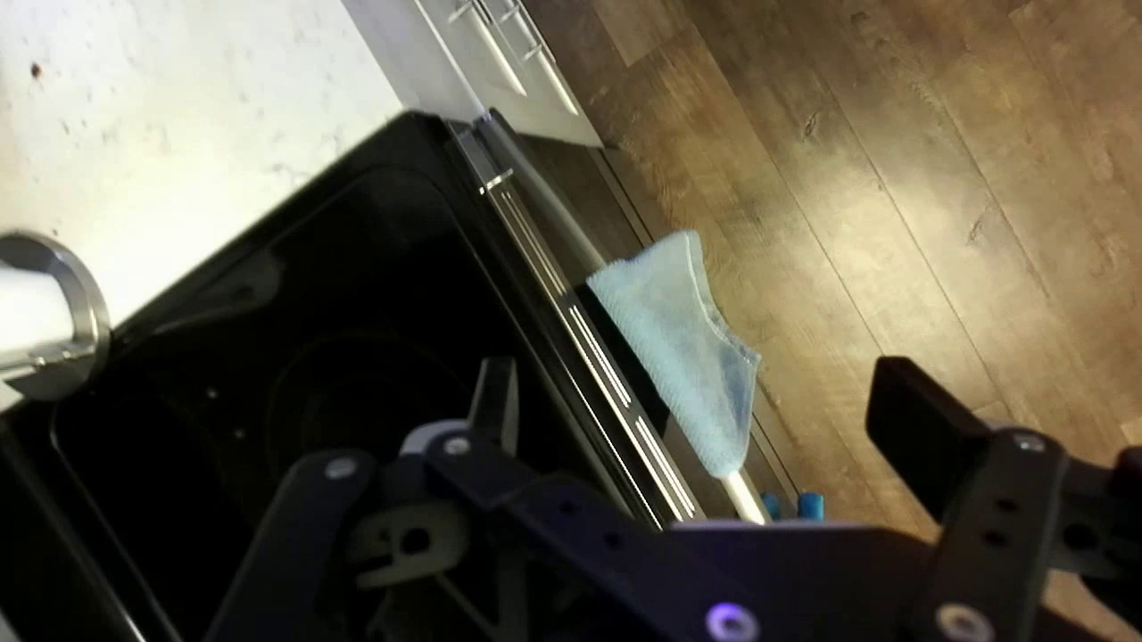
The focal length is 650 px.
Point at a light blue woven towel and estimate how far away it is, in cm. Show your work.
Pixel: (652, 286)
Edges: (639, 253), (744, 458)
Size in pixels = sqrt((744 - 639)^2 + (458 - 253)^2) = 230 px
Actual size: about 21.0 cm
Distance from the camera = focal length * actual size / size in pixels = 650 * 21.0 / 230 = 59.3 cm
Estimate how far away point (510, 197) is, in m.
0.599
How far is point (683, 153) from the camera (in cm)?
133.5
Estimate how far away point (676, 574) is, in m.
0.076
